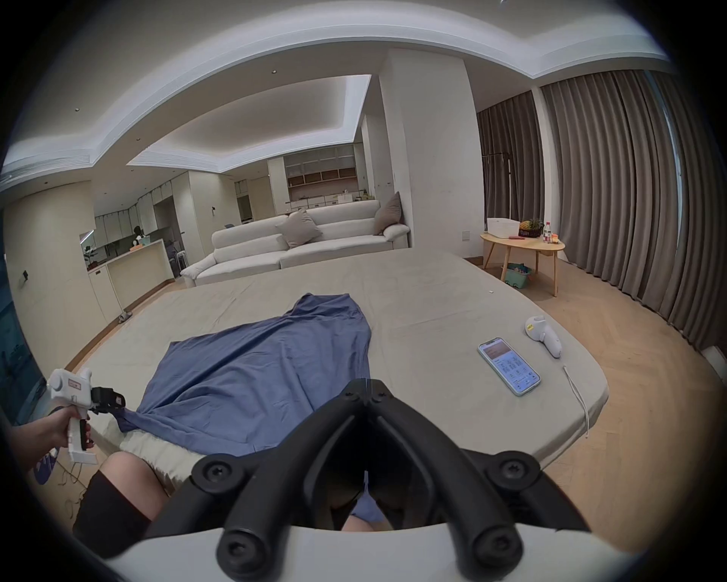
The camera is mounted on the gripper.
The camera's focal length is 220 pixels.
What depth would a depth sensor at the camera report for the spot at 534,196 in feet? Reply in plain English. Depth: 7.5 feet.
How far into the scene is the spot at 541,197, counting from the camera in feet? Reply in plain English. Somewhere near 7.0 feet.
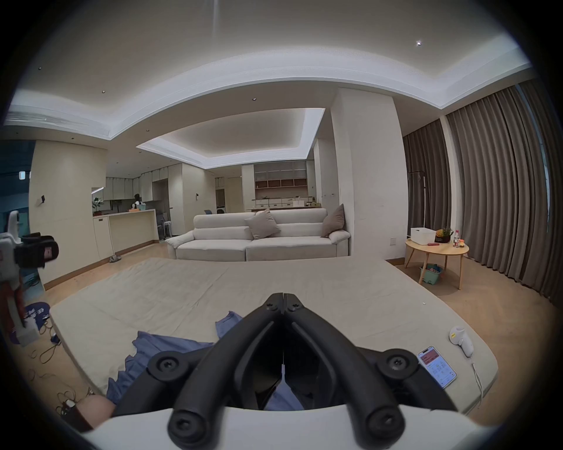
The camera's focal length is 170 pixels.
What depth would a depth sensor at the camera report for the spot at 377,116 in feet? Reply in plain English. Depth: 5.3 feet.
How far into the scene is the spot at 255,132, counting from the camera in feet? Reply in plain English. Somewhere near 12.3 feet.
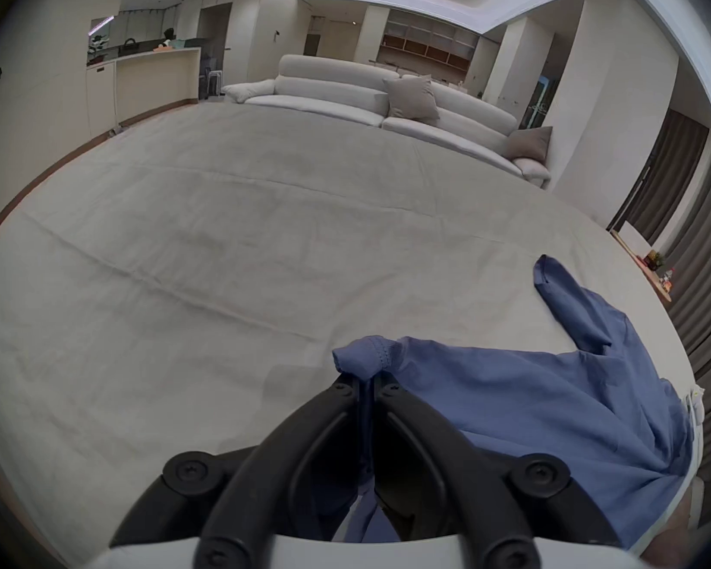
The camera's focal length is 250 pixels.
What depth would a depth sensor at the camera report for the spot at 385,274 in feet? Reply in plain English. Depth: 0.8 feet.
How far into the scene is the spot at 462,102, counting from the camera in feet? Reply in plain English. Somewhere near 5.3 feet.
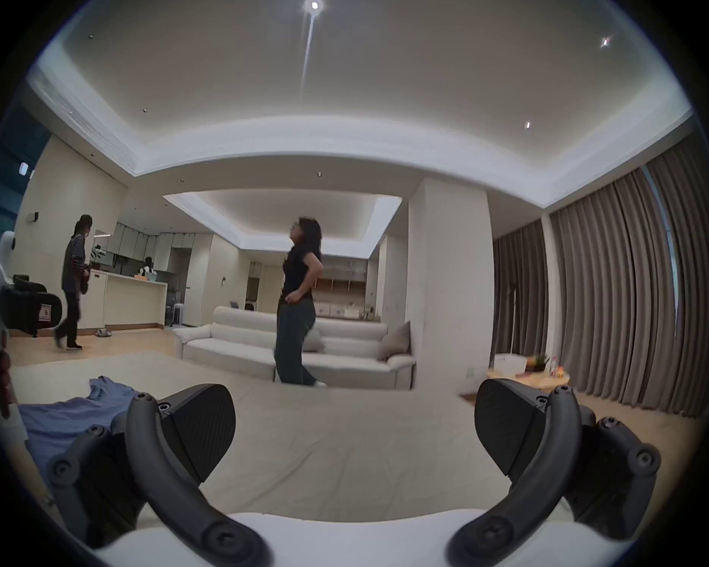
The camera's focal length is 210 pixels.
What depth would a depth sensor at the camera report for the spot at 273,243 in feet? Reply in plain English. Depth: 19.1 feet.
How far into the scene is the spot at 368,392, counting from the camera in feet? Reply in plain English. Somewhere near 3.5 feet.
